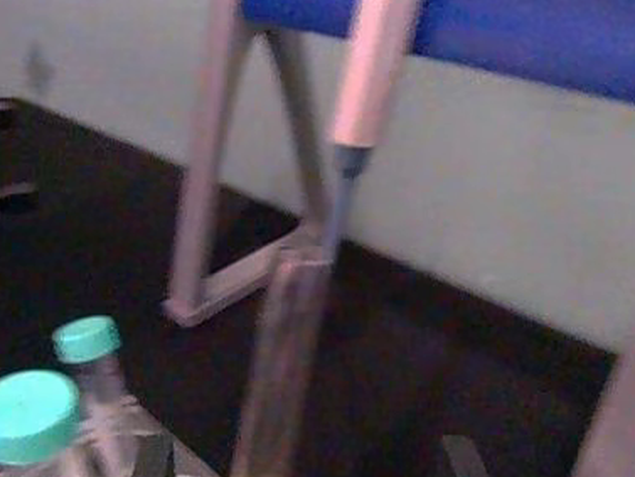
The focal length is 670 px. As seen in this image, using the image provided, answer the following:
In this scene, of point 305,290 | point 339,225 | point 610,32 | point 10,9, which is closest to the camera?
point 305,290

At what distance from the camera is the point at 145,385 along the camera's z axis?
0.41 metres

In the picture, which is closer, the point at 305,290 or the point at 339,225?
the point at 305,290

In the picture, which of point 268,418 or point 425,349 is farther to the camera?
point 425,349

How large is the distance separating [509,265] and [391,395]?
14.3cm

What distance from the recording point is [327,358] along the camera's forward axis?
43.7cm

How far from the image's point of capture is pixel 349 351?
443mm

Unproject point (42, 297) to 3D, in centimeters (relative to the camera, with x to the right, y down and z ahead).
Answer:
(-20.3, 4.4, 47.7)

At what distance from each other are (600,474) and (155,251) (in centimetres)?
36.8

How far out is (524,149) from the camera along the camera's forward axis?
17.51 inches

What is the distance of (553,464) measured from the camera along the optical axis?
366 millimetres

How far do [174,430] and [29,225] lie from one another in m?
0.29

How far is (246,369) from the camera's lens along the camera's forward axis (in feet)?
1.39

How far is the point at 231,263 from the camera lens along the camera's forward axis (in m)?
0.53

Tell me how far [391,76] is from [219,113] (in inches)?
5.24

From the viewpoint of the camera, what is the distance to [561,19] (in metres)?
0.28

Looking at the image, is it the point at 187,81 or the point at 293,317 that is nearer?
the point at 293,317

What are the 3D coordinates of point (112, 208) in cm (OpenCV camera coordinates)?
(-19.0, -2.8, 60.3)

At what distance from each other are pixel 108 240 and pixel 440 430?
319mm

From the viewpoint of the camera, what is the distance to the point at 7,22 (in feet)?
2.71

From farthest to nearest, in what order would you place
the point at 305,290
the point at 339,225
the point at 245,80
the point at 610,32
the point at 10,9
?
the point at 10,9
the point at 245,80
the point at 339,225
the point at 610,32
the point at 305,290

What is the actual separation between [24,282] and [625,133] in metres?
0.43

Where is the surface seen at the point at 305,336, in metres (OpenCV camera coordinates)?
(-0.004, 0.031, 0.209)
